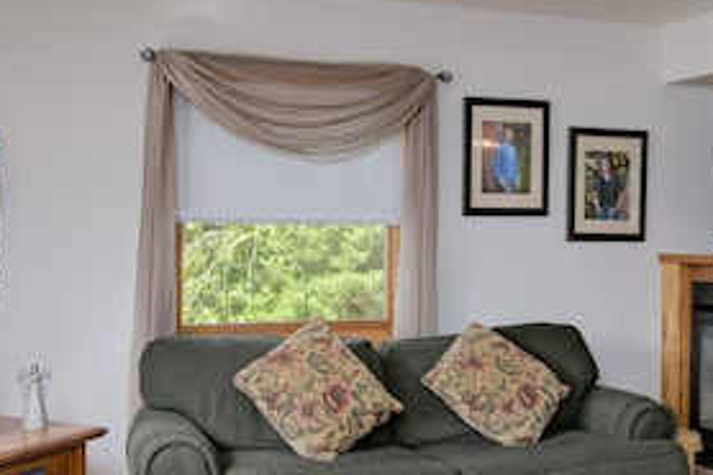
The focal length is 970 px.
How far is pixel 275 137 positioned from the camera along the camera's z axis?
4.47 metres

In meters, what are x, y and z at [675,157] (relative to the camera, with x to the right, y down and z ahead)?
(1.75, -0.43, 5.38)

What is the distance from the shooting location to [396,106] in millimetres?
4667

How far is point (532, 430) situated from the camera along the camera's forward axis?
13.1 feet

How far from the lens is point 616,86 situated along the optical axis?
5.23 m

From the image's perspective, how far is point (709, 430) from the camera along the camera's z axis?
16.8 ft

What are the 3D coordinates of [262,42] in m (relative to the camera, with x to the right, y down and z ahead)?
(-0.44, -0.91, 4.55)

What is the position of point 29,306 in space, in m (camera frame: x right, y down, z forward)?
(-1.42, 0.30, 4.19)

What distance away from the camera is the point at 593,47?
204 inches

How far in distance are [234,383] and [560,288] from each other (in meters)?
2.03

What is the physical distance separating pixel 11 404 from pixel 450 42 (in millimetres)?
2692

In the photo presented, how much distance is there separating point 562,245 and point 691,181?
34.8 inches

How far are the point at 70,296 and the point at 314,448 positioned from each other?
1354mm

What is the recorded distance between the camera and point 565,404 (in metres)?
4.31

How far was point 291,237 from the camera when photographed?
468cm

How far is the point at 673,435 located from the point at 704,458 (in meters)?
1.21

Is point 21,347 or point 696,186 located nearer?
point 21,347

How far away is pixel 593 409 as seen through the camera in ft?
14.0

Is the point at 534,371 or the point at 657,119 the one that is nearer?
the point at 534,371

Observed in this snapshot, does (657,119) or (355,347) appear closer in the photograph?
(355,347)

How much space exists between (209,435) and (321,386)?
486mm
